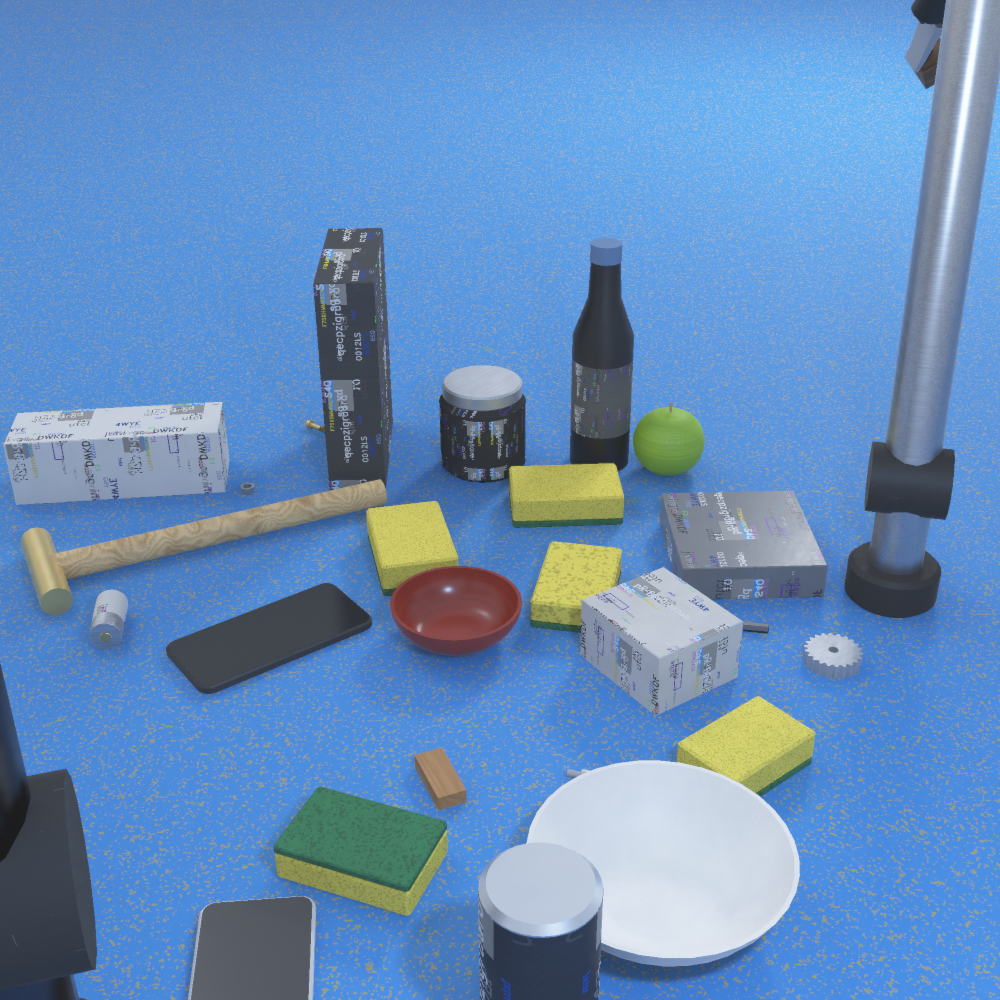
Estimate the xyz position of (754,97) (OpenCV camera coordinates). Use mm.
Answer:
(518, -820, 2721)

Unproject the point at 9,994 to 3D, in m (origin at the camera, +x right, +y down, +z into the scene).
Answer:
(-0.227, 0.229, 0.619)

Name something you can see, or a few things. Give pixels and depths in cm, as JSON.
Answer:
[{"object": "bottle", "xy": [602, 365], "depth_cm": 128.3}]

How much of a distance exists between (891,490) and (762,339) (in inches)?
23.47

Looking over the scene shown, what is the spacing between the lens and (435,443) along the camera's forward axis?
140.3cm

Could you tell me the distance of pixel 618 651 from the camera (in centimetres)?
102.8

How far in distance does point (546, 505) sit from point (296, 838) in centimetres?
46.8

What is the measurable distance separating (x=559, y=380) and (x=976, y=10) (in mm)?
671

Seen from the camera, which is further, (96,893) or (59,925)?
(96,893)

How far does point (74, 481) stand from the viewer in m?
1.290

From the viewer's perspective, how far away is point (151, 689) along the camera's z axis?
41.10 inches

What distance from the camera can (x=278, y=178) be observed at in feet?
7.367

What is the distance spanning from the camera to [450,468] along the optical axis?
52.38 inches

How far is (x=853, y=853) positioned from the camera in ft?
2.909

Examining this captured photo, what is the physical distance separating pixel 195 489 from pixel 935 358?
69.9 centimetres

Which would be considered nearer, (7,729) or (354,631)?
(7,729)

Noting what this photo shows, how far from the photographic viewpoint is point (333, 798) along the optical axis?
89.6 centimetres

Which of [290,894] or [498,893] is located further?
[290,894]
